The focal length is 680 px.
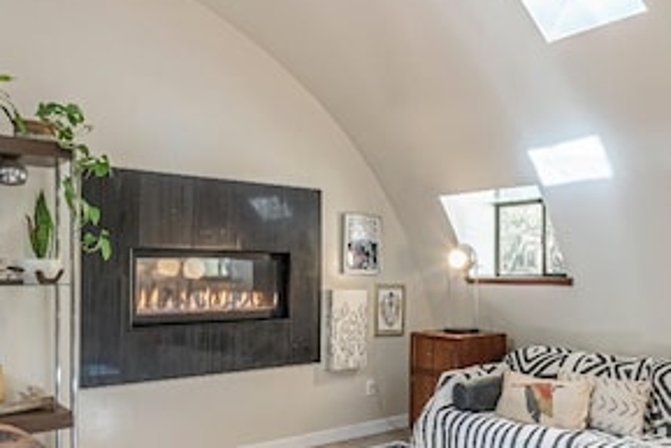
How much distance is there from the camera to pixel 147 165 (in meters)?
4.44

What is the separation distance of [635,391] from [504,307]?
1607mm

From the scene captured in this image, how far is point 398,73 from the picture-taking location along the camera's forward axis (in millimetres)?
4411

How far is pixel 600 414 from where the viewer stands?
3631 millimetres

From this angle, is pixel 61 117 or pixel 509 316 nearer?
pixel 61 117

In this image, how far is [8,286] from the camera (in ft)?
13.0

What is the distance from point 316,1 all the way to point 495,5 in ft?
3.88

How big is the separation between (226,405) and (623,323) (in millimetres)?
2711

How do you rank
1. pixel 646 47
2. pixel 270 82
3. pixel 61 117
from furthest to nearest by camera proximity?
pixel 270 82, pixel 61 117, pixel 646 47

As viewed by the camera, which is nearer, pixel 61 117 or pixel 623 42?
pixel 623 42

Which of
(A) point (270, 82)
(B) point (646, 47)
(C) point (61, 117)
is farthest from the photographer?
(A) point (270, 82)

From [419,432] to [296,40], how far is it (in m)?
2.70

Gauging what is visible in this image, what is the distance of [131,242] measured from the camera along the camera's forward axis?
14.2ft

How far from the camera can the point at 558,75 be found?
3.60 metres

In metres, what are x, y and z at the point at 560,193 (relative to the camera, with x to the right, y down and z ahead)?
(1.47, -0.20, 4.22)

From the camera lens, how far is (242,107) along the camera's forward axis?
482cm

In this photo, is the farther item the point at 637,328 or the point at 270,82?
the point at 270,82

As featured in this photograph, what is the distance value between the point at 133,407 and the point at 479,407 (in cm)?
210

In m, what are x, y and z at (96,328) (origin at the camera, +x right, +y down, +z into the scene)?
(-1.34, 0.62, 4.21)

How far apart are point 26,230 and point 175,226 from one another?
0.79 metres

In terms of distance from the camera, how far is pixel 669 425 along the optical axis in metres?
3.48

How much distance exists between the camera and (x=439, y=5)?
12.2ft

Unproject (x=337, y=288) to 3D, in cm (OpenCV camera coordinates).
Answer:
(5, 50, 516)
